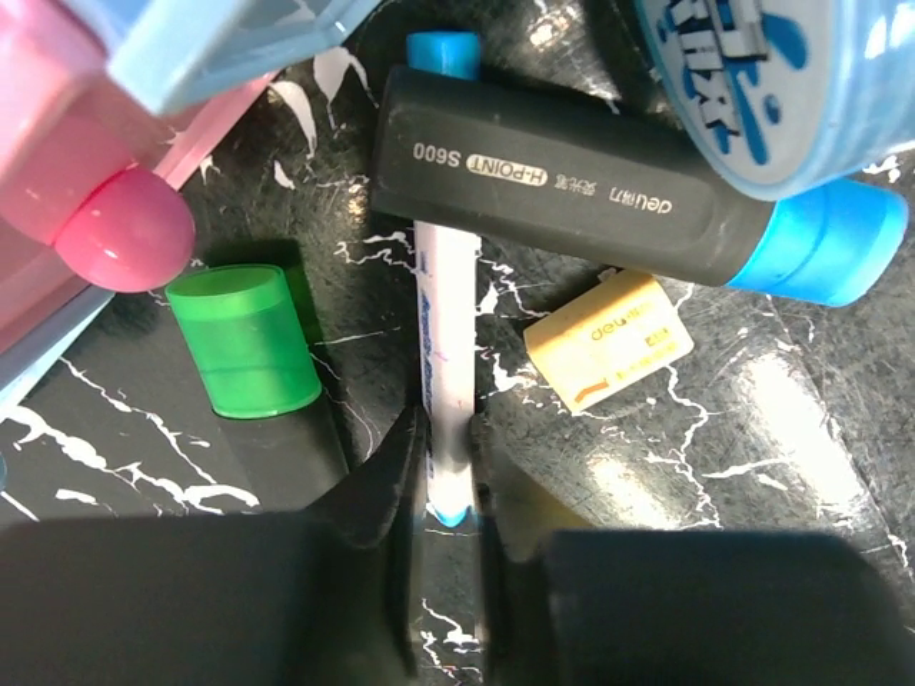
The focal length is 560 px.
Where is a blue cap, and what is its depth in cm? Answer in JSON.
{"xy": [449, 53], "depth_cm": 9.7}
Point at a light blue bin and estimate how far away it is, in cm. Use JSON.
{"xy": [179, 53], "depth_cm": 3.8}
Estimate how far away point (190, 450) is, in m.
0.157
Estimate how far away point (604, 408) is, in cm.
15.1
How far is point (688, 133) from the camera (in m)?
0.100
